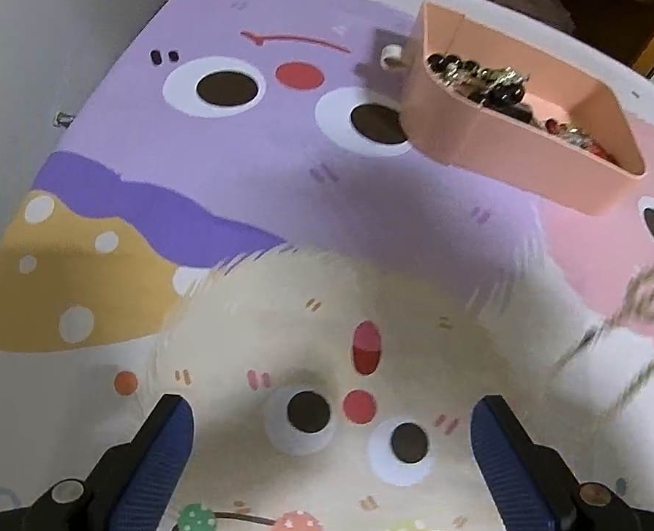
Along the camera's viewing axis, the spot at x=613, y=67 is 44.7 centimeters out.
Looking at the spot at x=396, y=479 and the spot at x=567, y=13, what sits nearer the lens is the spot at x=396, y=479.
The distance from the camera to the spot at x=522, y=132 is 23.6 centimeters.
